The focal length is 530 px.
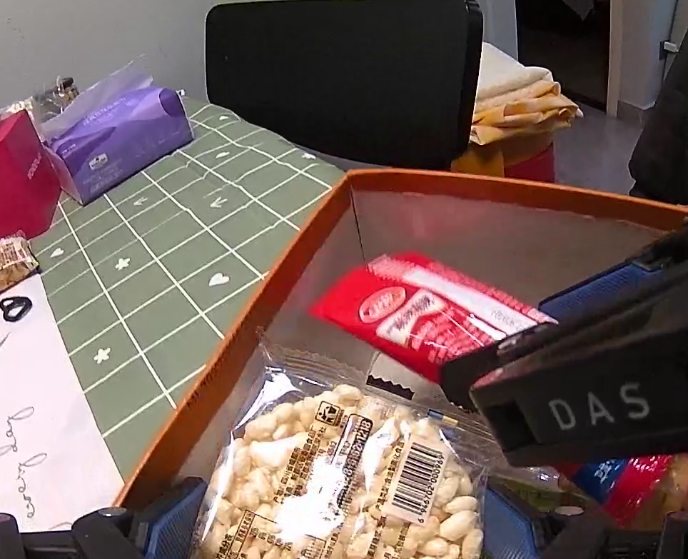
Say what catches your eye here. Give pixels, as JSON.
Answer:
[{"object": "clear-wrapped round puffed-rice cake", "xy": [343, 512]}]

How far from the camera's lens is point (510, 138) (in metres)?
0.798

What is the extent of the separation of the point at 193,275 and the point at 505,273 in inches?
9.56

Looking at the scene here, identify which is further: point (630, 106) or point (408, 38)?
point (630, 106)

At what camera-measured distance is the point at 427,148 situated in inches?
20.25

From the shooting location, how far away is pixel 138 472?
4.95 inches

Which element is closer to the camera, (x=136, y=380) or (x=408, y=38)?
(x=136, y=380)

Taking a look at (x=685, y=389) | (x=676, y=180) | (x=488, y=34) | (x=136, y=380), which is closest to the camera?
(x=685, y=389)

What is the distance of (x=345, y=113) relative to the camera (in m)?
0.571

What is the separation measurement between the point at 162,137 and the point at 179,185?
0.093 m

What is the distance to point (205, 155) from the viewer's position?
21.36 inches

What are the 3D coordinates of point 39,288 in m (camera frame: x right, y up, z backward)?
(-0.273, 0.000, -0.424)

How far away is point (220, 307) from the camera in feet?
1.162

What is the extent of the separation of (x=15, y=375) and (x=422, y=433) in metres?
0.338

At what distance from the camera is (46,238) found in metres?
0.497

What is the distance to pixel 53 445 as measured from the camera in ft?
0.932

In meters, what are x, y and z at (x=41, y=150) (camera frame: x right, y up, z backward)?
(-0.350, 0.163, -0.541)

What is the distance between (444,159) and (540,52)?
254.5 cm
